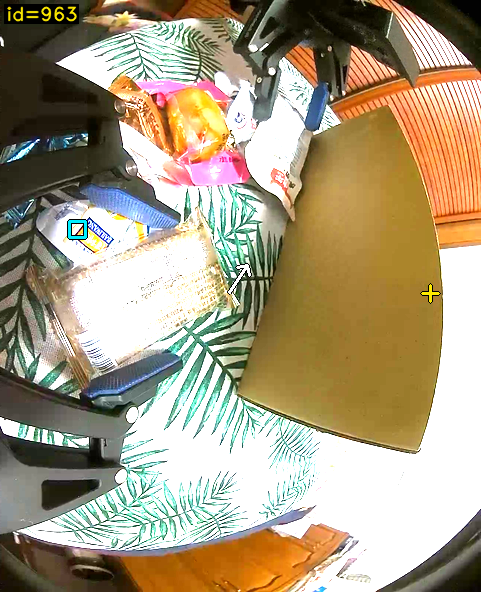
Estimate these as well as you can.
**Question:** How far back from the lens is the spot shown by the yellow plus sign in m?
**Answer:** 0.078 meters

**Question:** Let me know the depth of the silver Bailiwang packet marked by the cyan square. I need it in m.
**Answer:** 0.084 meters

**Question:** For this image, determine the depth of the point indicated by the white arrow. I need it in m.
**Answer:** 0.163 meters

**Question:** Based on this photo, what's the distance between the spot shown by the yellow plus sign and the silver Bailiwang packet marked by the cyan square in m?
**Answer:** 0.167 meters

